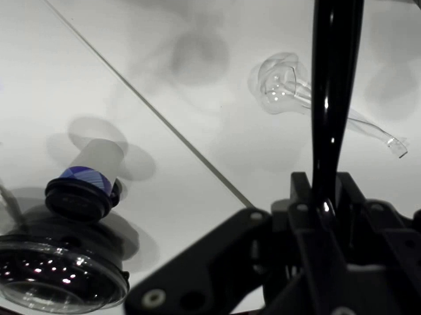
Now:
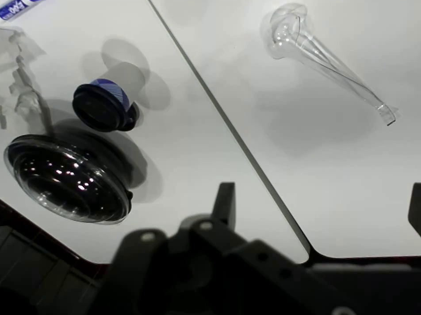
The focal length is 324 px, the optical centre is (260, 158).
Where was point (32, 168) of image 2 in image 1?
[7, 272]
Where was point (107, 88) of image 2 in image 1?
[83, 178]
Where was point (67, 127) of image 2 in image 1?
[40, 213]
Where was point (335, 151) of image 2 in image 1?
hidden
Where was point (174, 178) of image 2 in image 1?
[171, 243]
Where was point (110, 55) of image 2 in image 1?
[79, 135]
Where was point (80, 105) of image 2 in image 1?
[55, 202]
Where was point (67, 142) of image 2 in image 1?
[42, 235]
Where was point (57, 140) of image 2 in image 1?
[30, 237]
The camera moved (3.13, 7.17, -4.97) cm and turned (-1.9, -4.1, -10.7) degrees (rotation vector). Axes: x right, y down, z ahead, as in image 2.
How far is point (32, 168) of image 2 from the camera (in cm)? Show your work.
In image 1: (7, 272)
Lens distortion: small
Without the rotation = (7, 272) rotated by (1.9, 4.1, 10.7) degrees = (30, 211)
Parallax in y = 211 - 168 = 43 px
Pixels from centre = 211 - 158 = 53 px
Depth = (focal length * move down - pixels from centre * move ahead) / parallax = (324 * 7.17 - 53 * (-4.97)) / 43 = (2323.08 - (-263.41)) / 43 = 2586.49 / 43 = 60.2 cm
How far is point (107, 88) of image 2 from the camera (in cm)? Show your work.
In image 1: (83, 178)
Lens distortion: small
Without the rotation = (83, 178) rotated by (1.9, 4.1, 10.7) degrees = (112, 137)
Parallax in y = 137 - 88 = 49 px
Pixels from centre = 137 - 158 = -21 px
Depth = (focal length * move down - pixels from centre * move ahead) / parallax = (324 * 7.17 - (-21) * (-4.97)) / 49 = (2323.08 - 104.37) / 49 = 2218.71 / 49 = 45.3 cm
